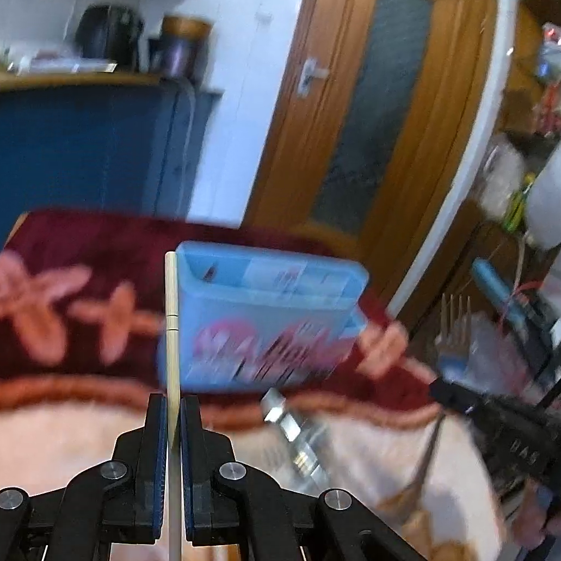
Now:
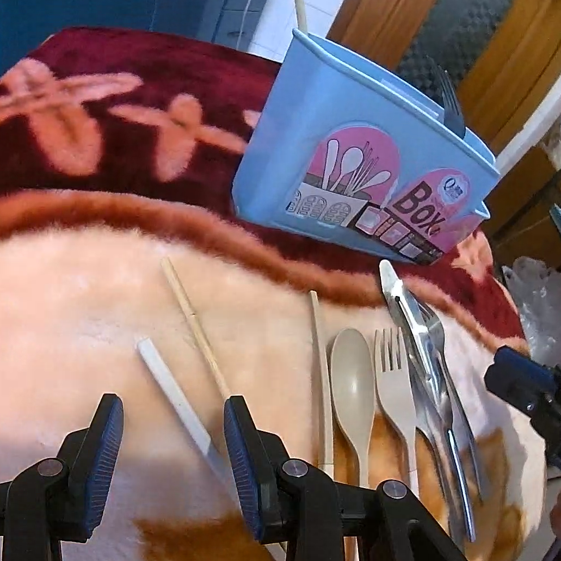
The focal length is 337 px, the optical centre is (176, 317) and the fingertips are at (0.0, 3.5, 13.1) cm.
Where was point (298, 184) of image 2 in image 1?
[189, 363]
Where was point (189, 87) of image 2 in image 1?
[128, 273]
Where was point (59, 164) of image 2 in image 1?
[38, 357]
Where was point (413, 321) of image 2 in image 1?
[293, 433]
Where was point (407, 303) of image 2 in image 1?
[289, 420]
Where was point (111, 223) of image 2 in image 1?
[77, 398]
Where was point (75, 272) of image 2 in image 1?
[58, 432]
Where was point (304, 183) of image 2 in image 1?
[193, 361]
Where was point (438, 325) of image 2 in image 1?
[326, 428]
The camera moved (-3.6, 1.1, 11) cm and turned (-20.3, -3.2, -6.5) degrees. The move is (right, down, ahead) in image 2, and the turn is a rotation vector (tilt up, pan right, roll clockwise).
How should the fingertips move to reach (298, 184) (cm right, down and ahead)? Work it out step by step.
In image 1: (189, 363)
Lens distortion: too large to triangulate
Depth ≈ 15.9 cm
Right of the camera ≈ 6.4 cm
Down from the camera ≈ -7.0 cm
From the fingertips = (right, down, depth) - fingertips = (6.4, -7.0, 15.9) - (0.0, 3.5, 13.1) = (6.4, -10.5, 2.8) cm
Would the fingertips close on that exact spot? no
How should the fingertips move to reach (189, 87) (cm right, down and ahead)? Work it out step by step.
In image 1: (128, 273)
Lens distortion: too large to triangulate
Depth ≈ 24.5 cm
Right of the camera ≈ 1.1 cm
Down from the camera ≈ -20.1 cm
From the fingertips = (right, down, depth) - fingertips = (1.1, -20.1, 24.5) - (0.0, 3.5, 13.1) = (1.1, -23.6, 11.4) cm
Would the fingertips close on that exact spot? no
